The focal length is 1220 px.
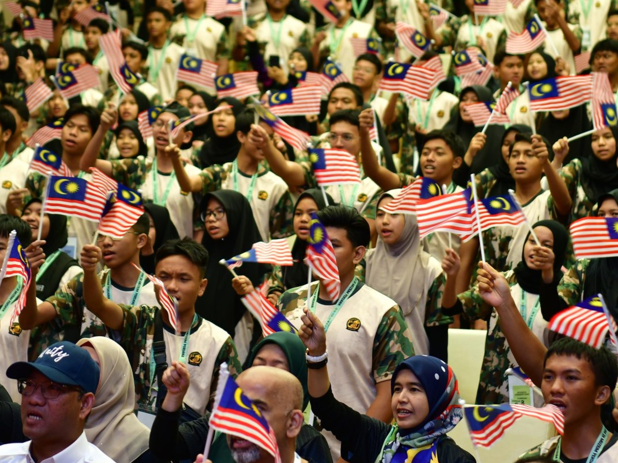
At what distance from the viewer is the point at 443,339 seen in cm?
725

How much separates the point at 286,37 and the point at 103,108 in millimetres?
2659

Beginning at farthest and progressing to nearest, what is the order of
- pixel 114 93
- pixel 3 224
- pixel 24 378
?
pixel 114 93
pixel 3 224
pixel 24 378

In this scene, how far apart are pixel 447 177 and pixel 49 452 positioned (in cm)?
469

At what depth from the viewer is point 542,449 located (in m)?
4.82

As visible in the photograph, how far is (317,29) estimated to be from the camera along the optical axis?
13957 mm

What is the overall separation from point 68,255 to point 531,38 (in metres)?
5.29

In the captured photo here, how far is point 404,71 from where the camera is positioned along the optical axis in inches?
397

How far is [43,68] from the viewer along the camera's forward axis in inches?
532

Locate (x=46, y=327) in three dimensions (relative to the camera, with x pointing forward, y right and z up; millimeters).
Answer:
(6570, -1400, -515)

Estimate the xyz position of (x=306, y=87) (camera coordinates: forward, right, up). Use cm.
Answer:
(1034, -2, 122)

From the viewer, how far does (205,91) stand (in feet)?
38.3

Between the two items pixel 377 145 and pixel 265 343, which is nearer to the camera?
pixel 265 343

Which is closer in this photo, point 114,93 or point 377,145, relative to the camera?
point 377,145

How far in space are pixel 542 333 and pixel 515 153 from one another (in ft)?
6.35

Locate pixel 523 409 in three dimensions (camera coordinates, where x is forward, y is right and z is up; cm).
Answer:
(483, 85, -70)

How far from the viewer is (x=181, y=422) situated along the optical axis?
5.01 meters

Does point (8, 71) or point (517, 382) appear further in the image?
point (8, 71)

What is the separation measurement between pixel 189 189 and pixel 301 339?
3.84 meters

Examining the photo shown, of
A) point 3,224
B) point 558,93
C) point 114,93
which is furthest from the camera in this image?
point 114,93

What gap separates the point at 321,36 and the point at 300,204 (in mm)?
5508

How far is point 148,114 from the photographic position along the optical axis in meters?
10.2

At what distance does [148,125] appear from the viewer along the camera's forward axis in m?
10.2
